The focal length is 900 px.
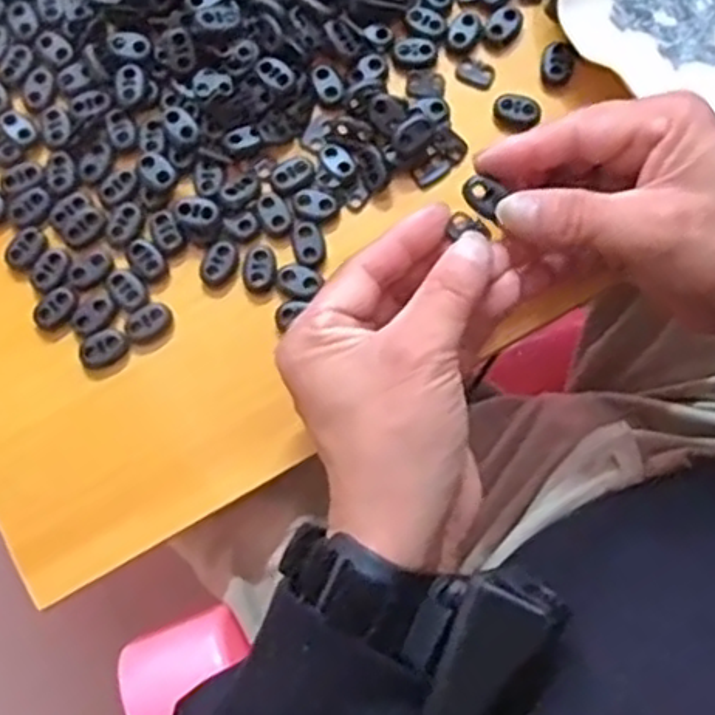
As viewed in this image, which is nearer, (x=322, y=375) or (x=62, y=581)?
(x=322, y=375)

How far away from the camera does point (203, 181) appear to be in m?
0.414

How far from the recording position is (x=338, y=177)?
41.3 cm

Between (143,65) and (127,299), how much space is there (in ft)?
0.364

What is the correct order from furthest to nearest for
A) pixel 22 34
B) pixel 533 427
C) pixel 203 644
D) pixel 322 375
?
pixel 533 427
pixel 22 34
pixel 203 644
pixel 322 375

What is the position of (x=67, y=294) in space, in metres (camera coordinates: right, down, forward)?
(-0.131, -0.029, 0.407)

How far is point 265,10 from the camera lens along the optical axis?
41.9 cm

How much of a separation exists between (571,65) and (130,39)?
207mm

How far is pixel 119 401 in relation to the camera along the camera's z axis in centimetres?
40.4

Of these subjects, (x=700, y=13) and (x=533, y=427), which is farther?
(x=533, y=427)

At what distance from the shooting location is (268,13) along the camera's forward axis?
0.419 m

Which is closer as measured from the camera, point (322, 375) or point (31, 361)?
point (322, 375)

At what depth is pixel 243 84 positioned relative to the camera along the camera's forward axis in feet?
1.360

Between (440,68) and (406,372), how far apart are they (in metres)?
0.176

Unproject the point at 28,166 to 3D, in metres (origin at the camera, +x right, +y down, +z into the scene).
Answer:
(-0.154, -0.090, 0.419)

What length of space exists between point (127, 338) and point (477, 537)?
19.7 cm

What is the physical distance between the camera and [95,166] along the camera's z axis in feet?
1.369

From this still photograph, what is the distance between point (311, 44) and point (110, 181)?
11.3cm

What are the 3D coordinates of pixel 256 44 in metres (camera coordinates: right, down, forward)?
(-0.047, -0.146, 0.415)

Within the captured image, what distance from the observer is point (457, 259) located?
1.140 feet

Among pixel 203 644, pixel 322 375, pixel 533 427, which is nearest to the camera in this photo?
pixel 322 375

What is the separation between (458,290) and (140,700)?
0.696ft

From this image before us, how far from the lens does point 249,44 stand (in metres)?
0.415
